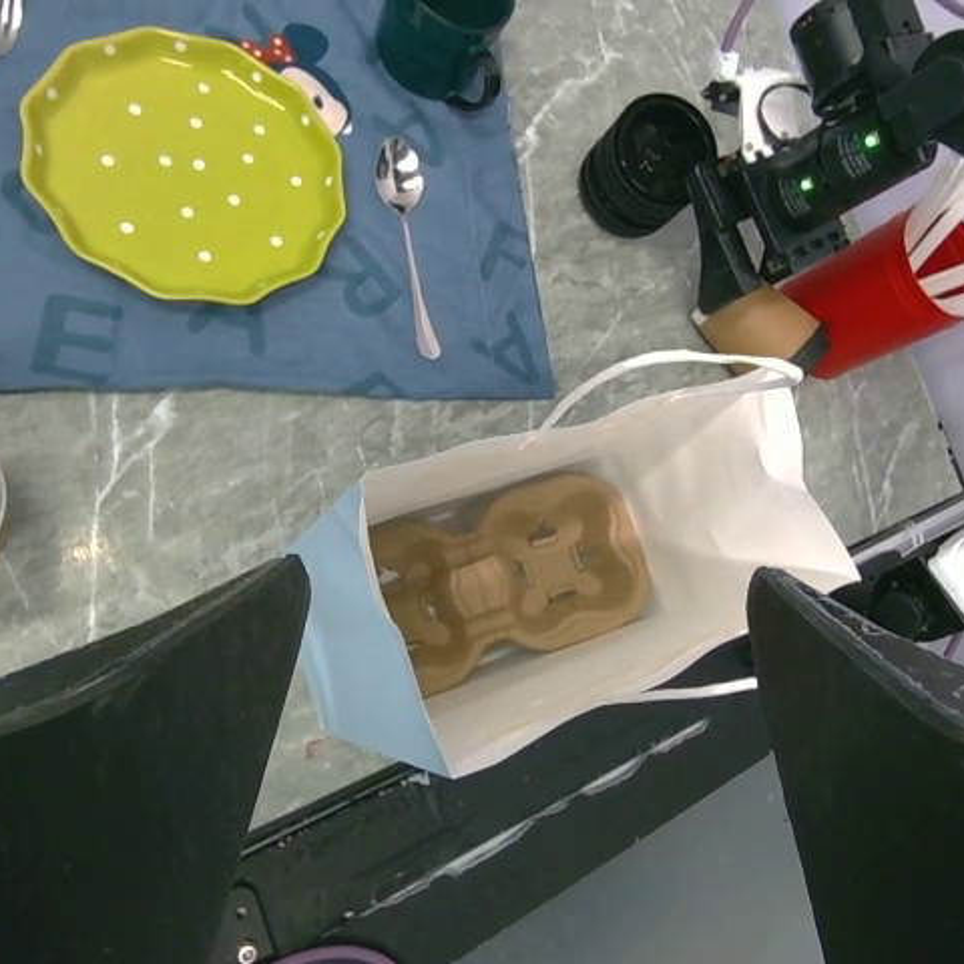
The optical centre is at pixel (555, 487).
1. In cm, what are the coordinates of the brown cup carrier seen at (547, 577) in a camera-aligned frame (x right, y down, z forward) whose origin is the gripper's fingertip point?
0.0, 4.4, 39.1
